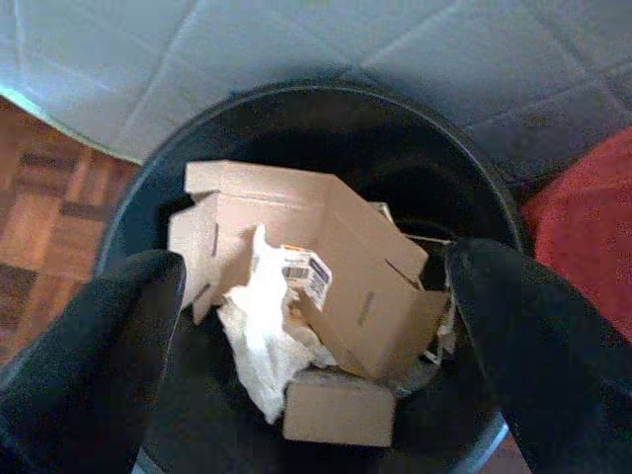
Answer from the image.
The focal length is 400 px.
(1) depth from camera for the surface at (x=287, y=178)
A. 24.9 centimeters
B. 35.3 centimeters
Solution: B.
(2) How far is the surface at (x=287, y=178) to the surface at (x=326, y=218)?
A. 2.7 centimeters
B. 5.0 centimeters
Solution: B.
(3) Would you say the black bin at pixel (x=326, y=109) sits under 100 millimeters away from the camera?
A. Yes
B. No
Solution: B.
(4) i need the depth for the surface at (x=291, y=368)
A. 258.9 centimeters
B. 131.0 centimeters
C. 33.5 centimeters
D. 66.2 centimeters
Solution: C.
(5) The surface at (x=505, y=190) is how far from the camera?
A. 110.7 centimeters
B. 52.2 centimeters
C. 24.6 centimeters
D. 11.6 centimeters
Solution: C.
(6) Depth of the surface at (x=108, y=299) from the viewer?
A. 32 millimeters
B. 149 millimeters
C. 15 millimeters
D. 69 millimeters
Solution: D.
